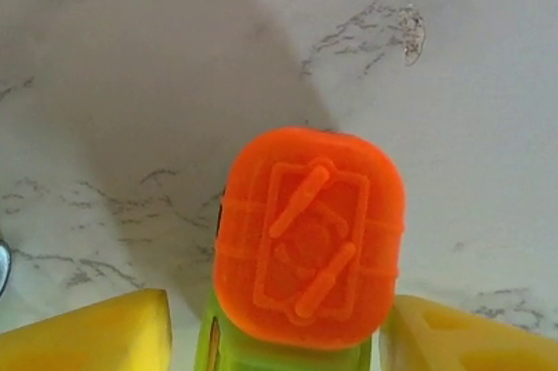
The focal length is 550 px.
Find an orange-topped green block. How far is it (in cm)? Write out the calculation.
Location: (312, 202)
Edge pixels: (293, 346), (325, 133)
Apparent size = sqrt((325 - 293)^2 + (346 - 133)^2) = 215 px
Physical size: about 2.8 cm
Depth = focal length * physical size / apparent size = 550 * 2.8 / 215 = 7.2 cm
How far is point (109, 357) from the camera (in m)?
0.067
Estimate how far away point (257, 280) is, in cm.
7.1
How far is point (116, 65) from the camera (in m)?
0.112
